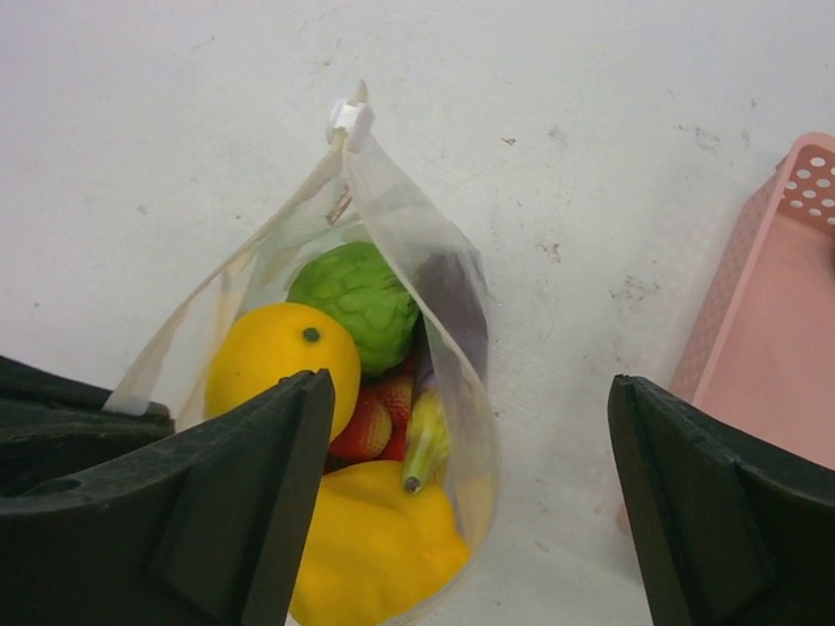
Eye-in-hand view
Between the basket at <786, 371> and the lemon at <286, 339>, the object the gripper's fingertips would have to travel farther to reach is the basket.
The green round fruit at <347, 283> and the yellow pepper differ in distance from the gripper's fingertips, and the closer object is the yellow pepper.
